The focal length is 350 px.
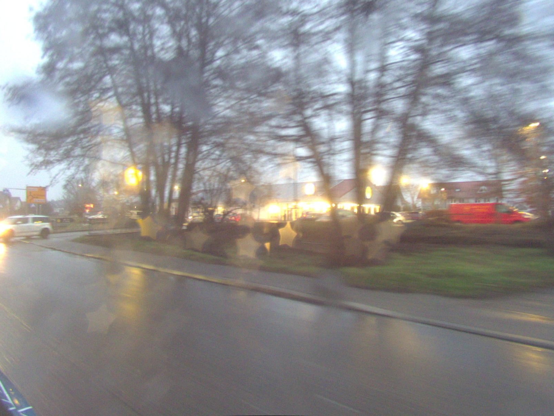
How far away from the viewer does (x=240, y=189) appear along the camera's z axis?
22155mm

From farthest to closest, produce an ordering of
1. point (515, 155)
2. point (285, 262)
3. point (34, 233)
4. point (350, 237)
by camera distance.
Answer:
point (34, 233) → point (285, 262) → point (350, 237) → point (515, 155)

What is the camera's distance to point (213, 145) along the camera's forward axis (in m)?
9.14

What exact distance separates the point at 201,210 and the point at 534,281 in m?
21.9

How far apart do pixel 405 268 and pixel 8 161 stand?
3447 cm

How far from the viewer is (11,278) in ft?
27.3

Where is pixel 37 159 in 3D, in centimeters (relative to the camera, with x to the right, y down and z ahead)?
(-1204, -237, 1715)

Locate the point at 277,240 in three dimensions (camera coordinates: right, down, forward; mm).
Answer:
(21, 1564, 16983)

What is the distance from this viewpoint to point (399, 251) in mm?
12410

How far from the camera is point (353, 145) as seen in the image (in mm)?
11615

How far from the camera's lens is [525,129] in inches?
298

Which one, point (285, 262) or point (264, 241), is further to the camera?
point (264, 241)

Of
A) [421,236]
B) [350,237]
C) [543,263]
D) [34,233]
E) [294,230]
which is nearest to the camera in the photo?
[543,263]

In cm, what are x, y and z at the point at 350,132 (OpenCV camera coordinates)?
(248, -245, 1166)

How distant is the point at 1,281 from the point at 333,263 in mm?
9332

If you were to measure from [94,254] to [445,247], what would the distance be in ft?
42.0

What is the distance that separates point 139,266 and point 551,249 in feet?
39.3

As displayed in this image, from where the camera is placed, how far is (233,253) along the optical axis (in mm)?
17870

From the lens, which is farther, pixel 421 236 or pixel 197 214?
pixel 197 214

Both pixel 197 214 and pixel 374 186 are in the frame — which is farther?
pixel 197 214

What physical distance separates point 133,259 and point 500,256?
11.1 metres

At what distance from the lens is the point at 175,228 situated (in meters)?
16.8

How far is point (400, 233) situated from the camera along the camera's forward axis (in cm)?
1348
